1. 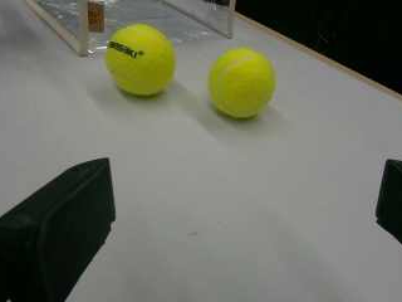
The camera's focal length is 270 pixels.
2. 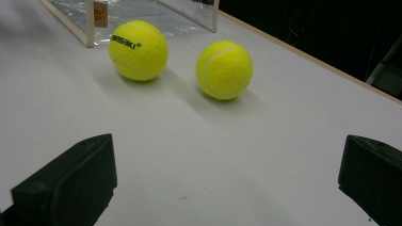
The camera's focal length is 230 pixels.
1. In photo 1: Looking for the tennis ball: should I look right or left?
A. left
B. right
A.
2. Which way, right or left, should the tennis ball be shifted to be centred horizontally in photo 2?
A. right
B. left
A.
